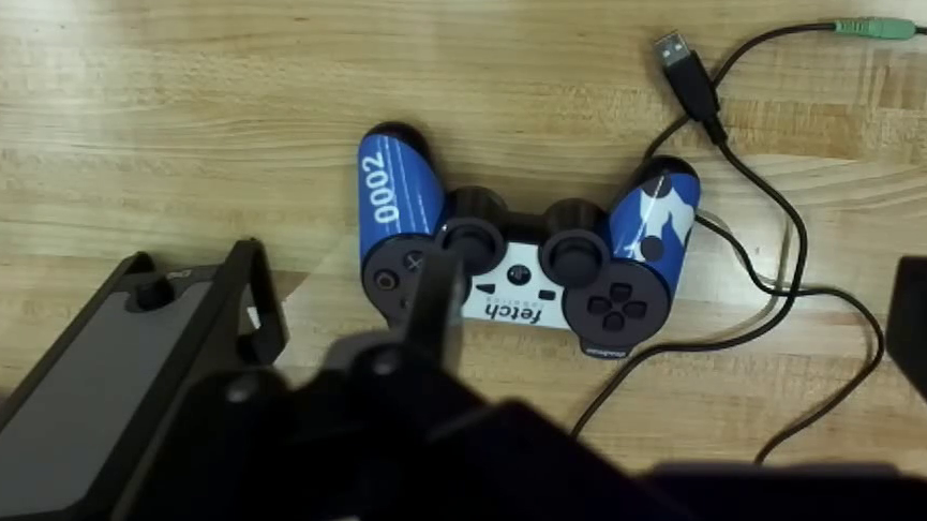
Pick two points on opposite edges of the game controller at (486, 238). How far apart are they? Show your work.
True span ≈ 14.0 cm
Endpoints: (360, 222), (682, 263)
Apparent span = sqrt((682 - 360)^2 + (263 - 222)^2) = 325 px
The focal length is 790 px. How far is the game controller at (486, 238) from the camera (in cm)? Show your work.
Distance = focal length * true span / apparent span = 790 * 14.0 / 325 = 34.0 cm
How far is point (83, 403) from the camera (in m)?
0.279
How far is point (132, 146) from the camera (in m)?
0.367
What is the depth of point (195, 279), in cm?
34.9
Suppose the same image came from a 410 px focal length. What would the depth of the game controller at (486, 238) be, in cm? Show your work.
Distance = focal length * true span / apparent span = 410 * 14.0 / 325 = 17.7 cm
